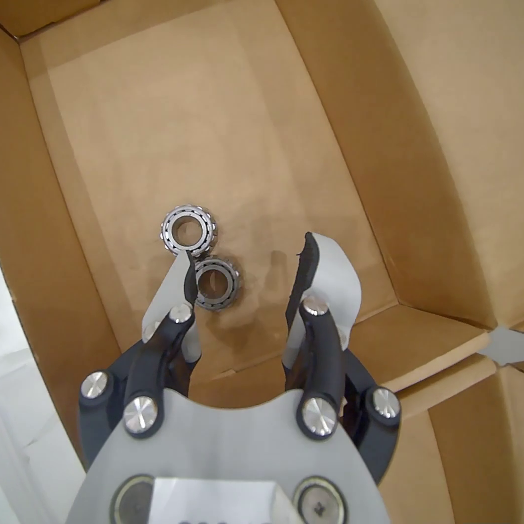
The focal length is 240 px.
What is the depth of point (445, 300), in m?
0.126
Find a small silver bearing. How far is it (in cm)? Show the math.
Location: (181, 215)
Edges: (161, 226), (216, 234)
Size in pixels = sqrt((216 - 161)^2 + (234 - 226)^2) = 56 px
Physical size ≈ 3.7 cm
Distance = focal length * physical size / size in pixels = 240 * 3.7 / 56 = 15.9 cm
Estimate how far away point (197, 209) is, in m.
0.156
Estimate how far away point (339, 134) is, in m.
0.159
